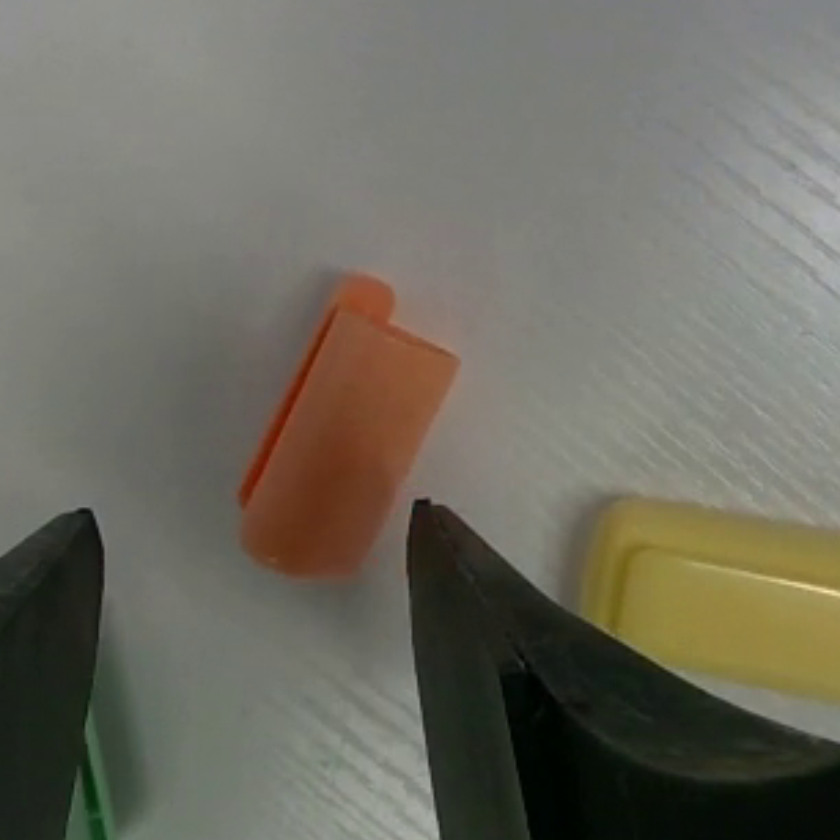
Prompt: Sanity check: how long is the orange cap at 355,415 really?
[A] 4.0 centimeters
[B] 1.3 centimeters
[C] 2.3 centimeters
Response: [A]

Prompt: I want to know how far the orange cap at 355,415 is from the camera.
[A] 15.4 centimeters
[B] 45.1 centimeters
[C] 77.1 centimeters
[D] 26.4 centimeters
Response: [A]

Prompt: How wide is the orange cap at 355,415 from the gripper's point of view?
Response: 2.0 centimeters

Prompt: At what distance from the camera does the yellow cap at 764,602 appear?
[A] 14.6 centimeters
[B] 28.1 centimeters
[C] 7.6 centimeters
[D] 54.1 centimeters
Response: [A]

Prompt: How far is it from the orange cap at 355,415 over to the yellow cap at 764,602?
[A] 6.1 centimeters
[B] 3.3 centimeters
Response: [A]

